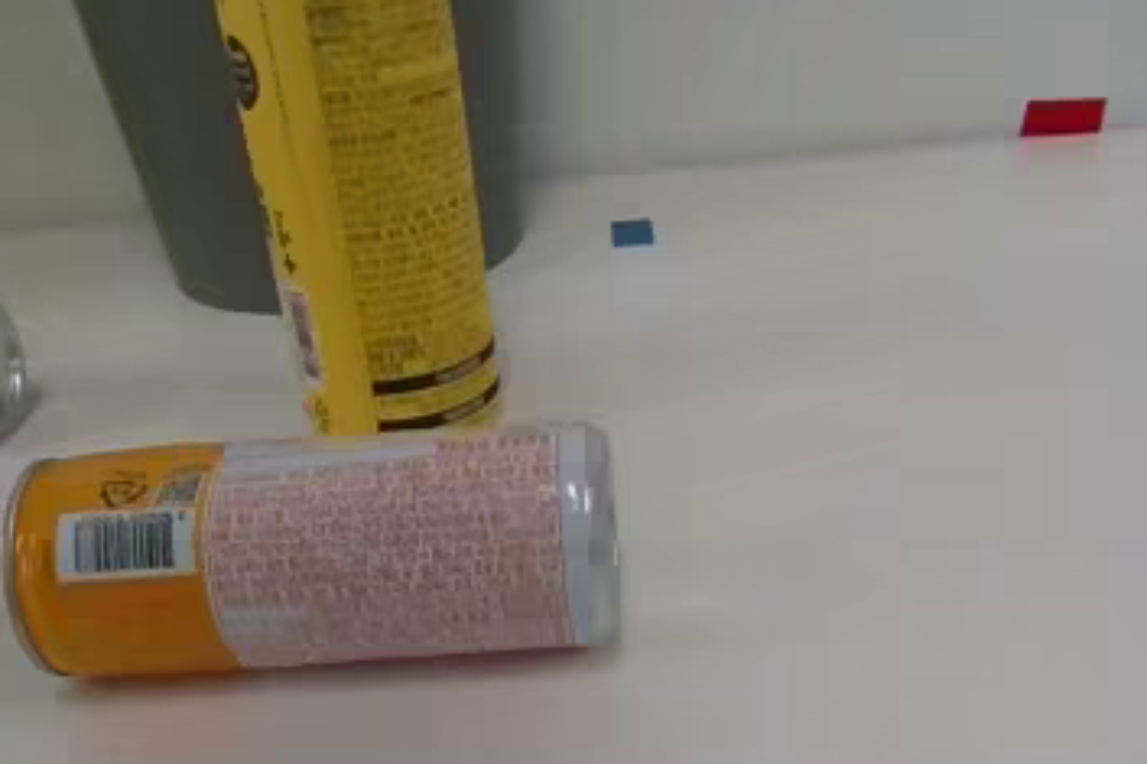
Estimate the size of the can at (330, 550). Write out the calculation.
True size: about 13.2 cm
Endpoints: (8, 568), (615, 535)
Size in pixels = sqrt((615 - 8)^2 + (568 - 535)^2) = 608 px
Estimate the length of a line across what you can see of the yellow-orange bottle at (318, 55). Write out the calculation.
True size: about 6.0 cm
Endpoints: (233, 69), (452, 35)
Size in pixels = sqrt((452 - 233)^2 + (69 - 35)^2) = 222 px
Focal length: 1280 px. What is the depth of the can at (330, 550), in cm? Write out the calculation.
Depth = focal length * true size / size in pixels = 1280 * 13.2 / 608 = 27.8 cm
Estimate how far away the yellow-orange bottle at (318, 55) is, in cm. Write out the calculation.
Depth = focal length * true size / size in pixels = 1280 * 6.0 / 222 = 34.6 cm
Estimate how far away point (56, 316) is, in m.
0.541
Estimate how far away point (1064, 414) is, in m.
0.396
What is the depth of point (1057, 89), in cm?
66.9
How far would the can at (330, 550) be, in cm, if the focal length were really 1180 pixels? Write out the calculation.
Depth = focal length * true size / size in pixels = 1180 * 13.2 / 608 = 25.6 cm
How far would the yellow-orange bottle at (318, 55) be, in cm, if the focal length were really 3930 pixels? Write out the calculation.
Depth = focal length * true size / size in pixels = 3930 * 6.0 / 222 = 106.2 cm
